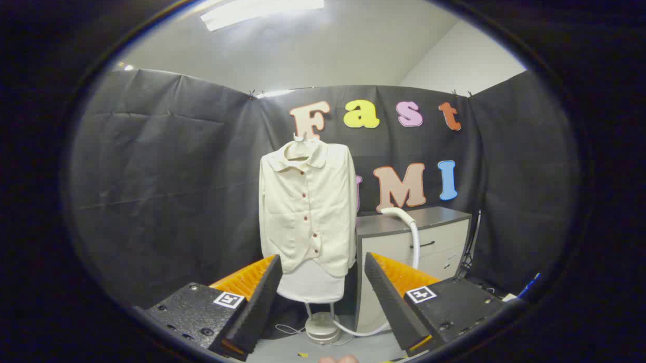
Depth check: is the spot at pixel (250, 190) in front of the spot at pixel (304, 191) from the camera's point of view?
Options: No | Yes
No
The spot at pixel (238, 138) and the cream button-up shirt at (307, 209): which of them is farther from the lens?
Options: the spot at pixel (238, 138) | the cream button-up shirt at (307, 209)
the spot at pixel (238, 138)
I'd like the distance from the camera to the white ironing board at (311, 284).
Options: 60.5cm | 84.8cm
60.5cm
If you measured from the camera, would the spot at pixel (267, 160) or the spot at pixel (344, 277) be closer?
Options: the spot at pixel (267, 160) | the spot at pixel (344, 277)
the spot at pixel (344, 277)
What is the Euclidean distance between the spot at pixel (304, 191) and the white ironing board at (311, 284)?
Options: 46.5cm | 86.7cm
46.5cm
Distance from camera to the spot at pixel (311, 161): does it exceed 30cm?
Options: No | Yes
Yes
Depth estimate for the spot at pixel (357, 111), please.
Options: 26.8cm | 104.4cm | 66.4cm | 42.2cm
104.4cm
